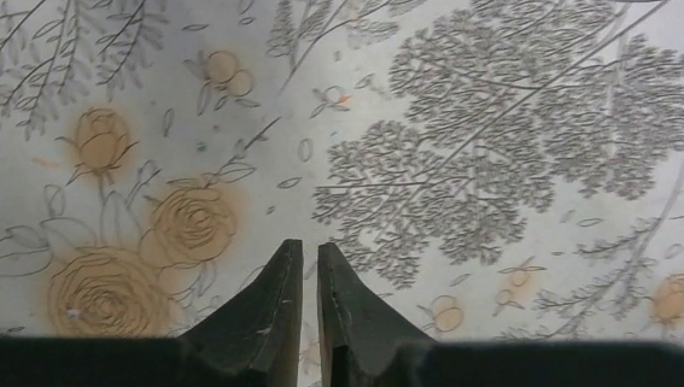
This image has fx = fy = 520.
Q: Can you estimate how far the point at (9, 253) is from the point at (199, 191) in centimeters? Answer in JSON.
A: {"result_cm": 6}
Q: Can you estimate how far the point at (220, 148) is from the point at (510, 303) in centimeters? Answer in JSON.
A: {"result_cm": 12}
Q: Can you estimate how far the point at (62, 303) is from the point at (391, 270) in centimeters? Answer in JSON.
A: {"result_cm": 11}
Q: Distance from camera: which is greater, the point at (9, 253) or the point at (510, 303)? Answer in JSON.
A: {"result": "point at (510, 303)"}
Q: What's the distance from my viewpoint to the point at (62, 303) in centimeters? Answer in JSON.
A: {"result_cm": 17}
